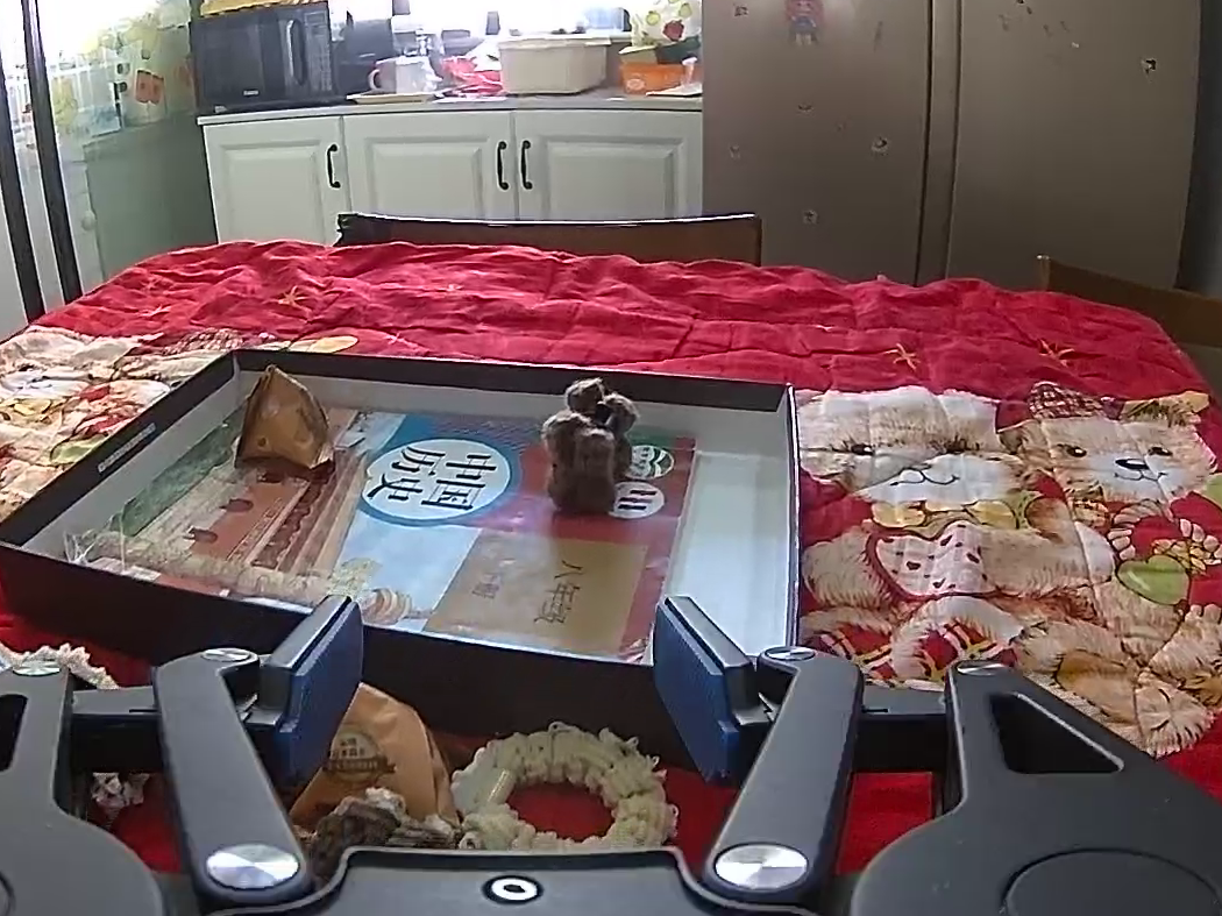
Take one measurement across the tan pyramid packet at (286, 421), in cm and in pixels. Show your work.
Real span ≈ 4.6 cm
Edge pixels: (245, 412), (332, 432)
Span in pixels = √((332 − 245)² + (432 − 412)²) = 89 px
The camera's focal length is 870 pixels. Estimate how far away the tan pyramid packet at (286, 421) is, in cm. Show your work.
Distance from the camera = focal length × real span ÷ span in pixels = 870 × 4.6 ÷ 89 = 45.0 cm
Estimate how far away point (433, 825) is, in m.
0.212
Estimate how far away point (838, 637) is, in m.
0.305
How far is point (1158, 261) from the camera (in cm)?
121.5
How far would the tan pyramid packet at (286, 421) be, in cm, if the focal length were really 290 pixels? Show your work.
Distance from the camera = focal length × real span ÷ span in pixels = 290 × 4.6 ÷ 89 = 15.0 cm
